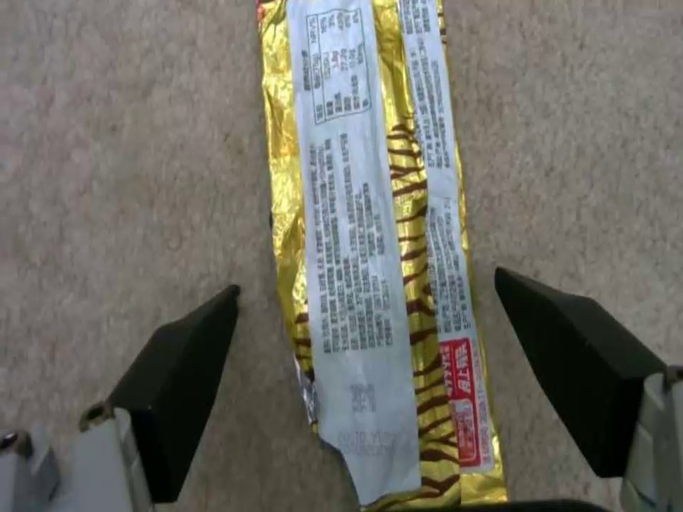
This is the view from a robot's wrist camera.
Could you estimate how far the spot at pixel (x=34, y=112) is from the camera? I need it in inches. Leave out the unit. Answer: 4.9
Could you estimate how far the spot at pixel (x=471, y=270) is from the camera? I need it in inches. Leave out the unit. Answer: 5.0
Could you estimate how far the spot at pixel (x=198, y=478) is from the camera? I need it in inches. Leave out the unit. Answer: 4.7
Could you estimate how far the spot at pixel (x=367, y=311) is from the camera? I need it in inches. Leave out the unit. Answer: 4.8
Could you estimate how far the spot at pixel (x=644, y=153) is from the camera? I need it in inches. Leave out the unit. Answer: 5.4
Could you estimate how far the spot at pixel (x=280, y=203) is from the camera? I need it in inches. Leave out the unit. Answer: 4.9
